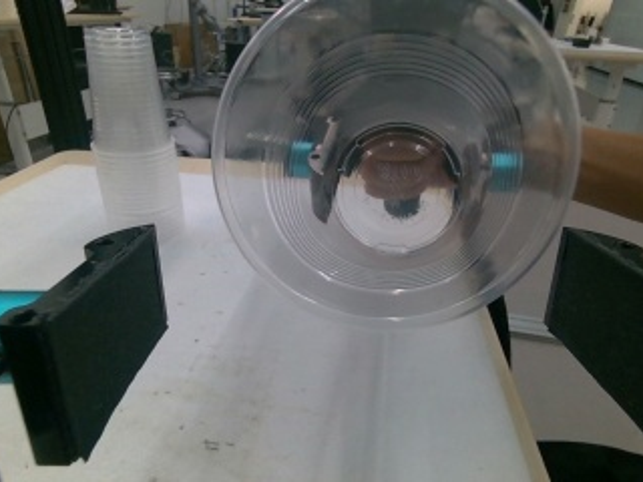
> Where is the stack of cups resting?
On the table, at the left
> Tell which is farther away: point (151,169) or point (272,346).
point (151,169)
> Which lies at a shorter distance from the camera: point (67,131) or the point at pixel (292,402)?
point at pixel (292,402)
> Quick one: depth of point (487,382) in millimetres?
283
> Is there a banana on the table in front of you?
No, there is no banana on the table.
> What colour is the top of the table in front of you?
White with light wood-coloured edging
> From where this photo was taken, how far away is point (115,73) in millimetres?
340
